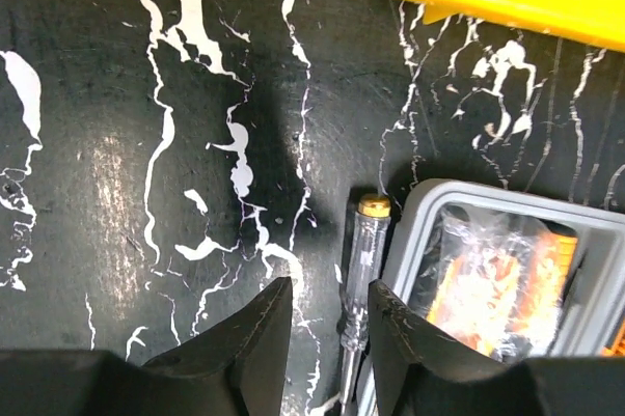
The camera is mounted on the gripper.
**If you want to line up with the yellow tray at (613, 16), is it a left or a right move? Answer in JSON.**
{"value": "right"}

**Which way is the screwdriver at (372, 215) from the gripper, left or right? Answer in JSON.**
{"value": "right"}

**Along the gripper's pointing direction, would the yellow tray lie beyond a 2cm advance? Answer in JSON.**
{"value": true}

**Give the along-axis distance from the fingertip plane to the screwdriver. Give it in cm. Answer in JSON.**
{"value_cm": 3.1}

